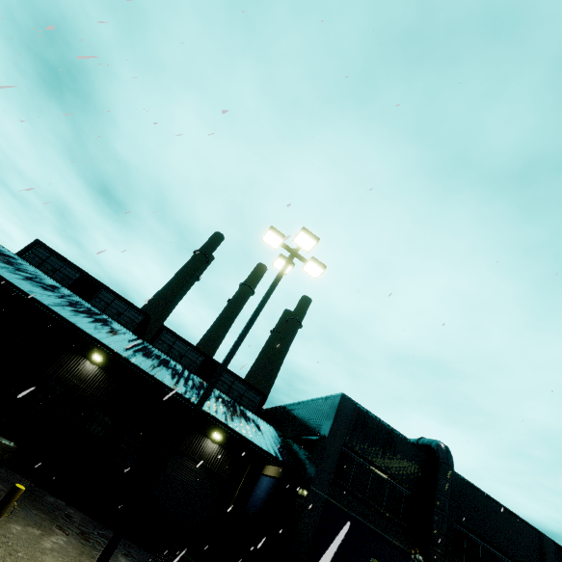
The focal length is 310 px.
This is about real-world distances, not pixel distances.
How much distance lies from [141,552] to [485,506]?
64.1 ft

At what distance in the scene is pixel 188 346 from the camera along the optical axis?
25952 millimetres

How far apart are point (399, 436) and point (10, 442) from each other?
18.6 metres

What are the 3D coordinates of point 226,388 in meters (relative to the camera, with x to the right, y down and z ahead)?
(-4.63, 8.95, 25.99)

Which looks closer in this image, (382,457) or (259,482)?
(382,457)

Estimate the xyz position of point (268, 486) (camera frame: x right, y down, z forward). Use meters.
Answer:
(-0.80, 12.71, 19.43)

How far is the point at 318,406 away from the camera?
66.4 feet

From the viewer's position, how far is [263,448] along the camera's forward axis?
16607mm

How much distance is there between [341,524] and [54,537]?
12.4 meters

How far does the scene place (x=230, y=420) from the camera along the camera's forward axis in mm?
17477

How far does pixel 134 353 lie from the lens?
17389 mm

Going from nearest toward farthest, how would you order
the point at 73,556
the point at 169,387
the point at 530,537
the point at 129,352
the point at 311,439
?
the point at 73,556, the point at 169,387, the point at 129,352, the point at 311,439, the point at 530,537

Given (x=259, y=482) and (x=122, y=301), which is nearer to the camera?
(x=259, y=482)

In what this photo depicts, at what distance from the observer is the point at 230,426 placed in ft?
54.0

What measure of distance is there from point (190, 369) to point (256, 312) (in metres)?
18.6

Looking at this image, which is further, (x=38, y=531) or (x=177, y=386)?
(x=177, y=386)

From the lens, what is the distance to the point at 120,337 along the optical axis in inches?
726

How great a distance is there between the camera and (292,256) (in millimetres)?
10721

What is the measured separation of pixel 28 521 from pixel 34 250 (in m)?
21.8

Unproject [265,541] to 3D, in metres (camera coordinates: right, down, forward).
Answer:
(-0.75, 12.36, 14.97)

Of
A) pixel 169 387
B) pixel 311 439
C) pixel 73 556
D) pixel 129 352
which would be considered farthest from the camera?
pixel 311 439

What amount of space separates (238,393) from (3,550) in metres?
20.0

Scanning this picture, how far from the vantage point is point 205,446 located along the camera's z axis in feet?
68.3
